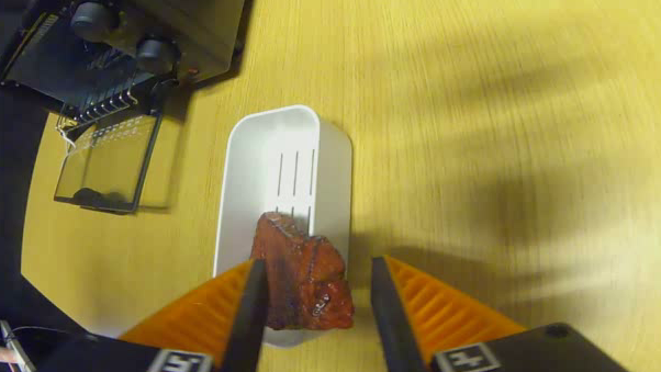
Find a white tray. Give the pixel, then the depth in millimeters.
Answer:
[280,160], 243 millimeters

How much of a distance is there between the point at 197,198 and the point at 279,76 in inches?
5.47

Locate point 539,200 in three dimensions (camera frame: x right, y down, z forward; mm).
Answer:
(109, 14, 167)

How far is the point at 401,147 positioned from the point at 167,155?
23.7 cm

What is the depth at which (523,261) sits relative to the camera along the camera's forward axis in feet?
0.543

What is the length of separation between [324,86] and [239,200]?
0.369 feet

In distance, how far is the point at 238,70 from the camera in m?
0.306

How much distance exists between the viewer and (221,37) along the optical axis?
271 millimetres

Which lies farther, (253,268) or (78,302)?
(78,302)

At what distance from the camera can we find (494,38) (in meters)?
0.191

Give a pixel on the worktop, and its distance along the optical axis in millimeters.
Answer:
[545,72], 172 millimeters

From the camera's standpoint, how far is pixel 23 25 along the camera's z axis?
7.35 inches

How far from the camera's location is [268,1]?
308 millimetres

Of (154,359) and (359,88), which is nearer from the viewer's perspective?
(154,359)

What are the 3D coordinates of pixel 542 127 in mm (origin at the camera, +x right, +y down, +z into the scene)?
(117, -31, 171)

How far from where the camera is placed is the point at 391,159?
0.711 feet

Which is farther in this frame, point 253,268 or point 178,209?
point 178,209

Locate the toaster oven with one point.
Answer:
(138, 0)

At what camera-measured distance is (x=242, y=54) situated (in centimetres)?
31.0

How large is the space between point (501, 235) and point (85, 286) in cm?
49.9
